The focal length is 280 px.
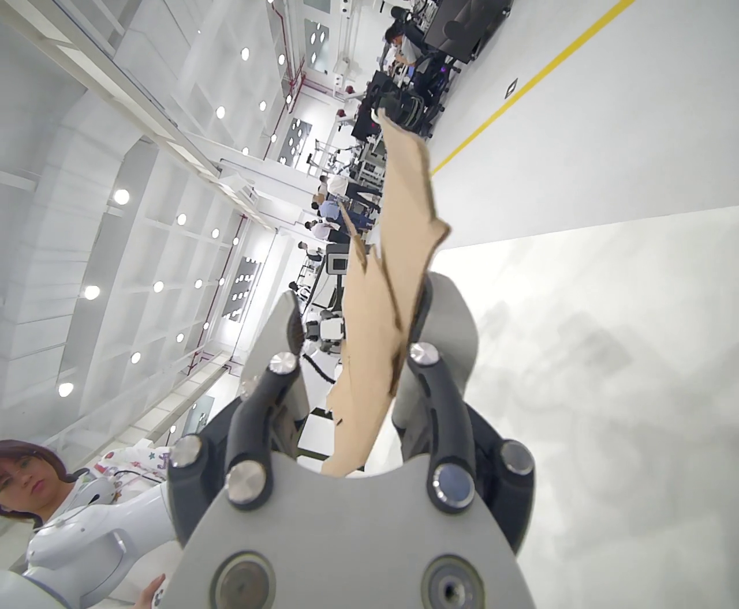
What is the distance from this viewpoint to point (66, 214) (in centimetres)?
331.2

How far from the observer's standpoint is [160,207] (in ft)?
15.746

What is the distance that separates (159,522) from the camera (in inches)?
16.39

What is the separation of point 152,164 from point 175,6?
2.207 metres

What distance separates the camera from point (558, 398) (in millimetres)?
262

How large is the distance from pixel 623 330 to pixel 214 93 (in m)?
6.348

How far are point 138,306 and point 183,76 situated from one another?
404.5 cm

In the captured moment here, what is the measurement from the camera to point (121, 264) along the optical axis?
4.361 m

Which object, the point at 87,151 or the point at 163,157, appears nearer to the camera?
the point at 87,151

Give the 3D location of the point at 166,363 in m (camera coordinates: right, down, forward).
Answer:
(-4.615, 1.710, 6.219)

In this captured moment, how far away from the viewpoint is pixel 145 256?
4822 millimetres

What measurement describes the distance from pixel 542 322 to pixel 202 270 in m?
7.552

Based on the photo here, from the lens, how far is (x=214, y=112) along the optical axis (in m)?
4.825

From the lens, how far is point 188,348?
22.121 ft

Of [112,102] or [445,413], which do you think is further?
[112,102]

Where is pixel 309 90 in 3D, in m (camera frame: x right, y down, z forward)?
(-1.296, -4.847, 6.448)

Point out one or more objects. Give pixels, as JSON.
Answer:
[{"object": "carton", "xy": [386, 300]}]

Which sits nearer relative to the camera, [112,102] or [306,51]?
[112,102]
